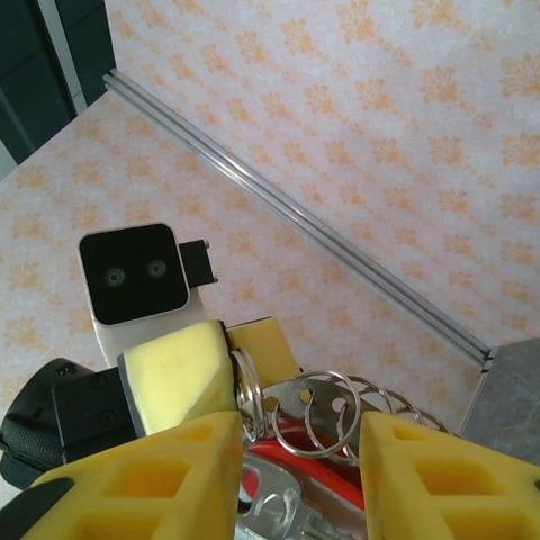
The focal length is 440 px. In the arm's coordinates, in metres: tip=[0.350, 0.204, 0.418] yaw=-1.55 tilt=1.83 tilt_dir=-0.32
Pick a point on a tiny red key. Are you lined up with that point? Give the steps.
Tiny red key: pixel (311, 480)
Going straight down, the gripper lands: right of the picture
Error right in the picture ~ -0.023 m
Error up in the picture ~ 0.039 m
Picture right, in the arm's axes = (cos(yaw), sin(yaw)) = (cos(-1.55), sin(-1.55)) = (0.021, -1.000)
Picture up, in the arm's axes = (-sin(yaw), cos(yaw)) = (1.000, 0.021)
Move = error right * picture right + error up * picture up = -0.023 * (0.021, -1.000) + 0.039 * (1.000, 0.021) = (0.039, 0.024) m
Target = tip + move = (0.350, 0.204) + (0.039, 0.024) = (0.389, 0.228) m
Length of the move = sqrt(0.039**2 + 0.024**2) = 0.046 m
Lined up (within 0.02 m)? 0.046 >= 0.02, so no
